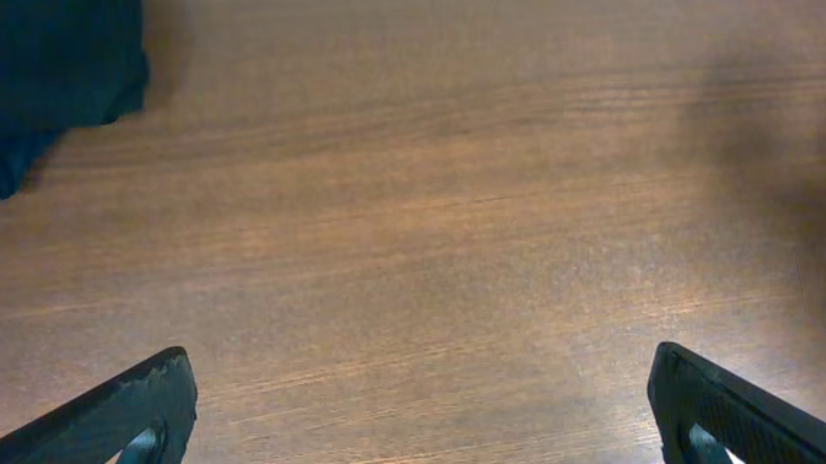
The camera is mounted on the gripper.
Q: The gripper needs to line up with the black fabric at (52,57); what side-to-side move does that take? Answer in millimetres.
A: Roughly 279 millimetres to the left.
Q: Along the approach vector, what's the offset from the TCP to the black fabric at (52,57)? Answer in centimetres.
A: About 28.9 centimetres along the axis.
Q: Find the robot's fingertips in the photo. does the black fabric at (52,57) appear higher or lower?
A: The black fabric at (52,57) is higher in the photo.
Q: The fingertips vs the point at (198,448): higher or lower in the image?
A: In the image, the fingertips appear higher than the point at (198,448).
